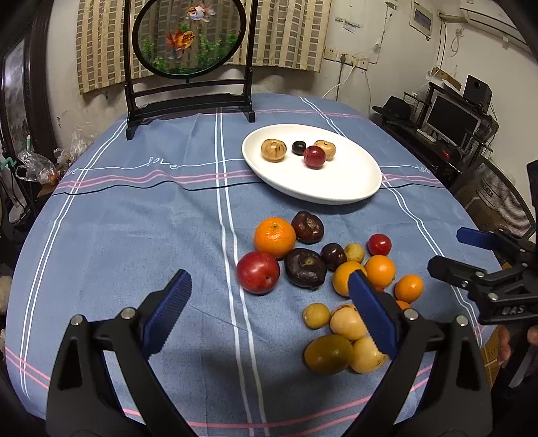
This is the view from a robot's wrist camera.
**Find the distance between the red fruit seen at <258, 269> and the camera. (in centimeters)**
18.4

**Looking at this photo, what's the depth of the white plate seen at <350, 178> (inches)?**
13.9

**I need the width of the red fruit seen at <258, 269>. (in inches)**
1.6

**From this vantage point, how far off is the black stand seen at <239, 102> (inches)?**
20.8

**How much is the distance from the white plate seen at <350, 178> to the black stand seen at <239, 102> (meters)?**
0.386

